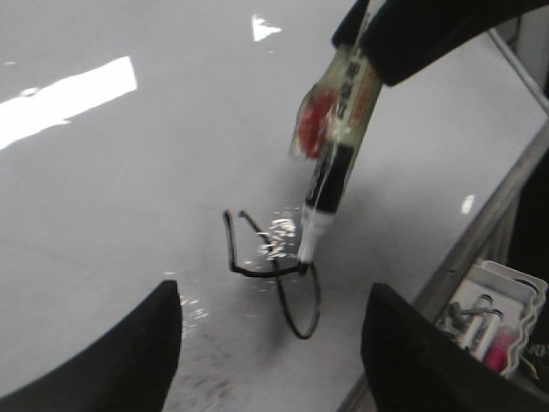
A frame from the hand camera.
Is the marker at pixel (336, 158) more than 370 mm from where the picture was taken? Nope
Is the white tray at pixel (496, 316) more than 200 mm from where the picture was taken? Yep
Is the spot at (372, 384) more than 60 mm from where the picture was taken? Yep
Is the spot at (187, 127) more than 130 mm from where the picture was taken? Yep
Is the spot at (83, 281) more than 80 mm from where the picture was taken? Yep
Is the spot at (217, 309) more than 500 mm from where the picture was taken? Nope
